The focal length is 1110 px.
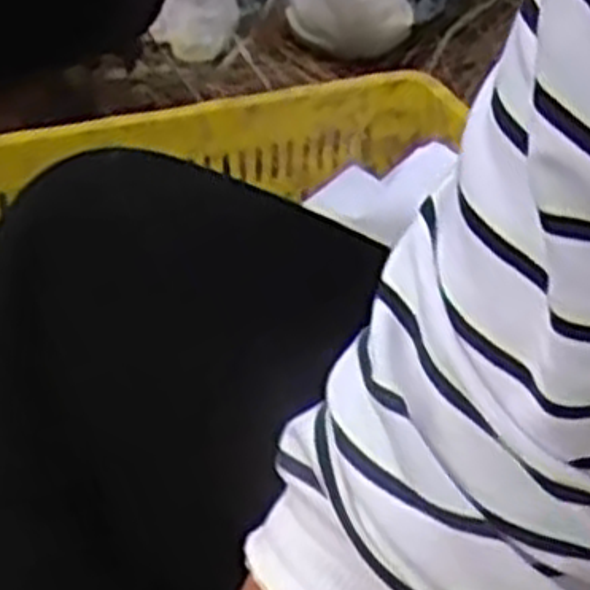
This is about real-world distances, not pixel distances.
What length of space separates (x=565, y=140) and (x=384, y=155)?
835mm

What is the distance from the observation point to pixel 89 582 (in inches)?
19.96

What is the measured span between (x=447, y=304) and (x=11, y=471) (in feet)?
0.84

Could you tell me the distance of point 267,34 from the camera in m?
1.62

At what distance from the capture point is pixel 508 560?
11.42 inches

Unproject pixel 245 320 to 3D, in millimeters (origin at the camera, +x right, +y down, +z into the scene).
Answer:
(-22, 12, 505)

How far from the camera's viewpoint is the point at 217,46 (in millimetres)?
1658

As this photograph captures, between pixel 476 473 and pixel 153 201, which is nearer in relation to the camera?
pixel 476 473

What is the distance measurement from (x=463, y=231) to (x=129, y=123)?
2.246 ft

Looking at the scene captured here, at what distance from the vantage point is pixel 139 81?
1.50m

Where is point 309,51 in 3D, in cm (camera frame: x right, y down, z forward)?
(2.2, -35.7, 163.5)

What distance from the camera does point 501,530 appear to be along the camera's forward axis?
0.949 ft

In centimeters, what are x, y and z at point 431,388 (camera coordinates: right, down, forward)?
(3.6, 2.5, 29.0)

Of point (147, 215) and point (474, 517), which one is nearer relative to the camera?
point (474, 517)

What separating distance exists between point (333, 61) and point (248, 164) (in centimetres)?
69.9

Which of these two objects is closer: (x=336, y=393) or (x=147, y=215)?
(x=336, y=393)

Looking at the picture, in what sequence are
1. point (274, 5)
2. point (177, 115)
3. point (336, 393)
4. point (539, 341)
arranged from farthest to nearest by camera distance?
1. point (274, 5)
2. point (177, 115)
3. point (336, 393)
4. point (539, 341)

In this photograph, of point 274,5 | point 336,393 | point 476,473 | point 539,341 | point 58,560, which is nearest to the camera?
point 539,341

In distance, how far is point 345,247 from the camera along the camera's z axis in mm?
530

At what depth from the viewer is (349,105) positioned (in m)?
1.01

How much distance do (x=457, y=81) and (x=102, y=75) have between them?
0.48m

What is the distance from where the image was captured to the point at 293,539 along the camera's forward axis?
0.33 m

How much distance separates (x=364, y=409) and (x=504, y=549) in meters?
0.06
